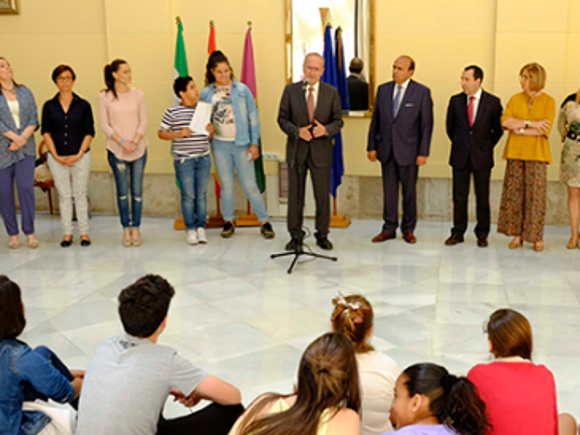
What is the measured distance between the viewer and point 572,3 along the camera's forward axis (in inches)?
289

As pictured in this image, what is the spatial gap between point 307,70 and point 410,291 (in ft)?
7.23

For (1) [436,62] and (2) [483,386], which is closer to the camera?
(2) [483,386]

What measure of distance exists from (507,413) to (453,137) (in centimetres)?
471

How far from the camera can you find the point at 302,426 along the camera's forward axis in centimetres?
207

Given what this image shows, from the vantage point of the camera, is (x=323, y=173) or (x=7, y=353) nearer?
(x=7, y=353)

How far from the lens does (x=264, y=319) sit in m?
4.84

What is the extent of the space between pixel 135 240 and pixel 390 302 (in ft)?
9.41

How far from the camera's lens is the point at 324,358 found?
6.90 ft

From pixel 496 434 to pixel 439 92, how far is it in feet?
18.7

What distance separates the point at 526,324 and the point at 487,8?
562cm

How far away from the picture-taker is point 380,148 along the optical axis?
281 inches

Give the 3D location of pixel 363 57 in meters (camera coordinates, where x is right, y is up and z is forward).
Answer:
(0.75, 1.62, 7.87)

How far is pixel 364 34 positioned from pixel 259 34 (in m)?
1.08

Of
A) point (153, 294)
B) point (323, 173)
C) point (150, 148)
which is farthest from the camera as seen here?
point (150, 148)

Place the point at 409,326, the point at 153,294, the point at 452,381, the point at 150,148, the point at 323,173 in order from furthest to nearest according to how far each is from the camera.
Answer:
the point at 150,148 > the point at 323,173 > the point at 409,326 > the point at 153,294 > the point at 452,381

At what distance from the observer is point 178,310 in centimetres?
509

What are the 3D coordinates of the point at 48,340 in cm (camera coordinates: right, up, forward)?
(-137, -70, 457)

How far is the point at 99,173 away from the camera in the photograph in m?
8.63

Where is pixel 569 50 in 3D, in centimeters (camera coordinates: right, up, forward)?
(273, 164, 740)

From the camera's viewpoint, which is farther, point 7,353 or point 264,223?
point 264,223

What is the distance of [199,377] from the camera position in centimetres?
277

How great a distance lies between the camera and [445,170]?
788 cm
